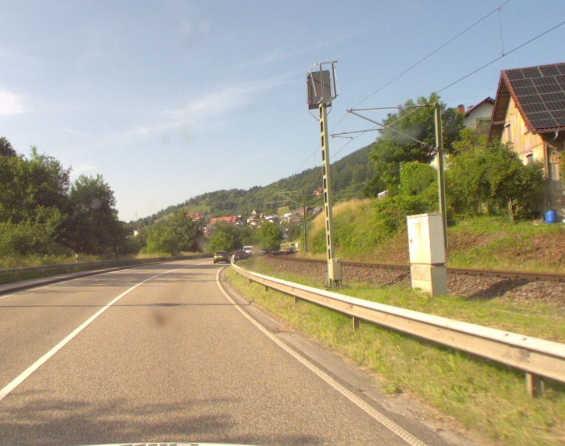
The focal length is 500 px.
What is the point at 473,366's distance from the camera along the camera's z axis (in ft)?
19.5

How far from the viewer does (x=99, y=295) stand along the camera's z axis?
1679 cm

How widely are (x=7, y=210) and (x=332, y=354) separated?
3777 centimetres

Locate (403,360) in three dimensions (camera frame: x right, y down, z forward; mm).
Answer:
(1391, 1699, 6748)

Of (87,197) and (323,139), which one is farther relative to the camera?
(87,197)

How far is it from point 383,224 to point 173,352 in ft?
109

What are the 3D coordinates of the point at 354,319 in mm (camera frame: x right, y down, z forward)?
(1063, 1594, 8842)

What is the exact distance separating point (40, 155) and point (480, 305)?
39.8m

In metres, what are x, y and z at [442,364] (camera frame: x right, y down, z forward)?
(1.63, 1.54, 6.02)

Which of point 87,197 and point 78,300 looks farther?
point 87,197

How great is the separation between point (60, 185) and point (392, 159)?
108 feet

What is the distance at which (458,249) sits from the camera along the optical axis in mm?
25760

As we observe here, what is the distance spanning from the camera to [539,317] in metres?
8.27

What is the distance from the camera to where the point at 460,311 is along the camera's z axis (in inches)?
366

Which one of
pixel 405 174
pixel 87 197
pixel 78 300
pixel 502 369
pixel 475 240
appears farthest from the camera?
pixel 405 174

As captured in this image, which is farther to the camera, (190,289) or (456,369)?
(190,289)

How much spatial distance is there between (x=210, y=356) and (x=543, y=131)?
2919 centimetres

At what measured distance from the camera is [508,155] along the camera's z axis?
3306 centimetres

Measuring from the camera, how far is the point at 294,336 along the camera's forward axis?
31.6ft

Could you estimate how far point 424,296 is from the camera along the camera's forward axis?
34.8 ft

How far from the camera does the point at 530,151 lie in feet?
116

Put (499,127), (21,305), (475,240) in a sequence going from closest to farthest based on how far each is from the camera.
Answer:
(21,305), (475,240), (499,127)

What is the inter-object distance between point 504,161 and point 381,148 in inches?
865
